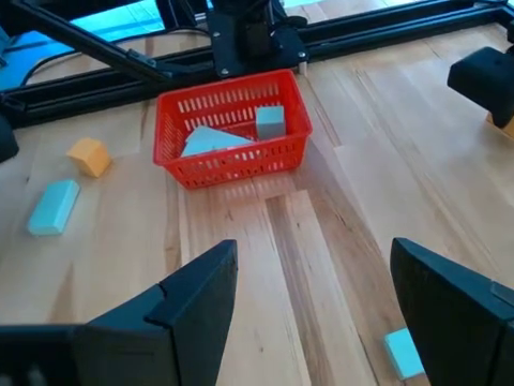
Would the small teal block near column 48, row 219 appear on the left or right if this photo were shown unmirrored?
left

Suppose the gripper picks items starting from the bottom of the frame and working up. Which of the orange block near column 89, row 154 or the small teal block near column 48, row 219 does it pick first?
the small teal block

